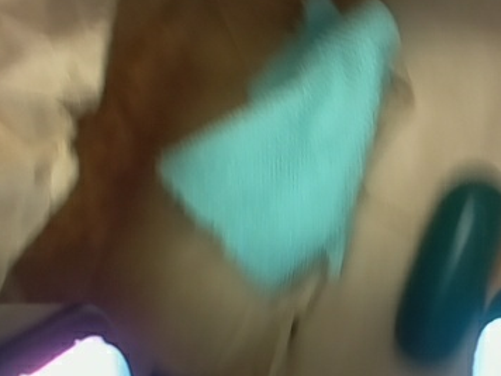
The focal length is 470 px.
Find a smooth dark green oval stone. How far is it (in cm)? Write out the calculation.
Location: (459, 252)
Edge pixels: (421, 362), (483, 180)
Apparent size = √((483 − 421)² + (362 − 180)²) = 192 px
True size ≈ 6.9 cm
Distance from the camera = focal length × true size / apparent size = 470 × 6.9 / 192 = 16.9 cm
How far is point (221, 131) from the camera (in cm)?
15.8
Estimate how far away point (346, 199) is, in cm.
16.1
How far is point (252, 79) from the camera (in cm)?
19.2
